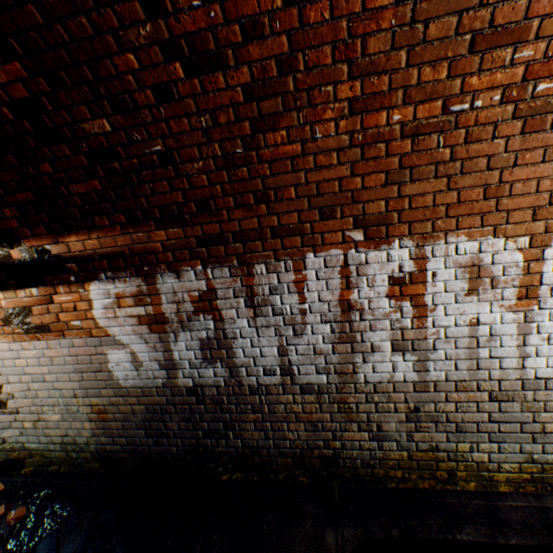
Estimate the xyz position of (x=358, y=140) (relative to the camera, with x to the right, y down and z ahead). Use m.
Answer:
(0.53, -0.88, 1.80)

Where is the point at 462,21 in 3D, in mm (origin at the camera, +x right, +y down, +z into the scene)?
(944, -1294, 1401)

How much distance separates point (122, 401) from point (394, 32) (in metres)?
3.61

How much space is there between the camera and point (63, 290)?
8.59ft

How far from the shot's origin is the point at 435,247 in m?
2.02

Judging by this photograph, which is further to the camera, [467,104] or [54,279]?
[54,279]

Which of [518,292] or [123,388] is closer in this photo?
[518,292]

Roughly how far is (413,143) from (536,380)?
201 cm

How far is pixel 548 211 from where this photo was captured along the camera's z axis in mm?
1844

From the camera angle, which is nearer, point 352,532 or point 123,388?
point 352,532

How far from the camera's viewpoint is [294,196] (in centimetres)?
203

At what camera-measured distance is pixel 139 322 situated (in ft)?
8.44

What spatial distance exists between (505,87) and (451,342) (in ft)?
5.56

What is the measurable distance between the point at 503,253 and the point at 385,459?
1.95 meters

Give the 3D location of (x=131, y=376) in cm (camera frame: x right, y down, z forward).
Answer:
(-142, 98, 271)

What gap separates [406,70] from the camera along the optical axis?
1556 mm

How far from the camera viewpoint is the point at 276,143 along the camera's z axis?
73.0 inches

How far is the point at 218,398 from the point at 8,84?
274cm

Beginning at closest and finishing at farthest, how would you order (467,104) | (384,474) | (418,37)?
(418,37) < (467,104) < (384,474)

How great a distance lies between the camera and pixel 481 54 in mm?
1486

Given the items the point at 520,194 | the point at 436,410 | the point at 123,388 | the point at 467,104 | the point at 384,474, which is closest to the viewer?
the point at 467,104

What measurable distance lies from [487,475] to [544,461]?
434 millimetres

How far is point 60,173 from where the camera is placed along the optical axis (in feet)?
6.96
